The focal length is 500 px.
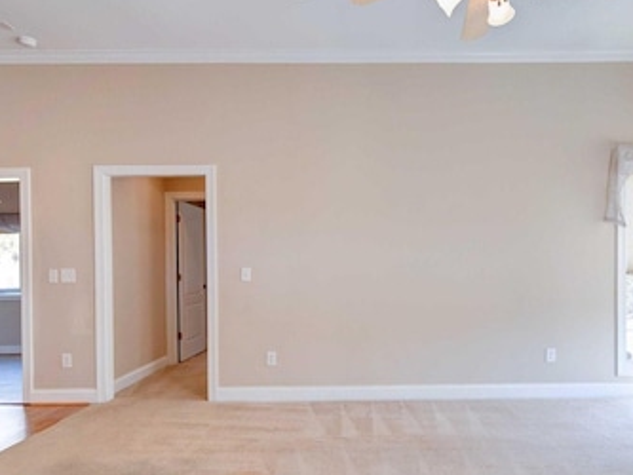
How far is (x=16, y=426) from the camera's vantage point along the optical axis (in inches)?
161

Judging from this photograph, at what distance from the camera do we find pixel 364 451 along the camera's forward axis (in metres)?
3.21

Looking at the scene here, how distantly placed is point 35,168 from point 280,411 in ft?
10.1

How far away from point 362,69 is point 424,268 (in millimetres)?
1878

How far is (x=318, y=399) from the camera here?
442 cm

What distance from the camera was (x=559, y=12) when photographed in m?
3.64

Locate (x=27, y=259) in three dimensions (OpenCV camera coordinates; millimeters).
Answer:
(-2567, 223, 4800)

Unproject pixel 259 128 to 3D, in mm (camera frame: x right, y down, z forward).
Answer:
(-478, -961, 4657)

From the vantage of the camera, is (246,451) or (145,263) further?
(145,263)

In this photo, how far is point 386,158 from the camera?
4547 millimetres

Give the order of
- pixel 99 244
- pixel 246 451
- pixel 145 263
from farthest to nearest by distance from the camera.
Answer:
pixel 145 263
pixel 99 244
pixel 246 451

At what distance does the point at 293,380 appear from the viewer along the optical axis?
449 centimetres

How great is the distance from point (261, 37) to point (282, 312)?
234 cm

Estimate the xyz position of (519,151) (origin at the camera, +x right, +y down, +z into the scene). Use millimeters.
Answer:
(1860, -767, 4441)

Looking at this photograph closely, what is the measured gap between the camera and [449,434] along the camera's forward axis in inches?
137

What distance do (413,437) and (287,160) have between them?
259cm

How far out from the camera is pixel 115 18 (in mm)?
4054

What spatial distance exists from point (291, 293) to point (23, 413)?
2.47 meters

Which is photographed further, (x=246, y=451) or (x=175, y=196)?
(x=175, y=196)

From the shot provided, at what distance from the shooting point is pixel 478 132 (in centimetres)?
449

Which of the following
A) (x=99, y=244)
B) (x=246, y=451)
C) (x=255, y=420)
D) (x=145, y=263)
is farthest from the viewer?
(x=145, y=263)

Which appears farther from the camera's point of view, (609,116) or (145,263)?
(145,263)

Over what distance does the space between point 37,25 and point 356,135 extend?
2.63 metres
